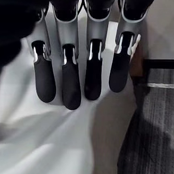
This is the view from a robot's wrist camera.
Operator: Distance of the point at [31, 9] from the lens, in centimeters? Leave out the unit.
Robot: 6.6
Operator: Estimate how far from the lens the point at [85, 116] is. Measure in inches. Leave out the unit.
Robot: 7.2
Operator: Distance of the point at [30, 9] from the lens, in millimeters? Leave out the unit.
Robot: 66
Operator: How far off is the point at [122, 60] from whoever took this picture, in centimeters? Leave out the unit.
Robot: 14.4
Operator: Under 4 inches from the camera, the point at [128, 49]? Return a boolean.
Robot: false
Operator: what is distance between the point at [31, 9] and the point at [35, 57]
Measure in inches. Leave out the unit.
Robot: 3.0
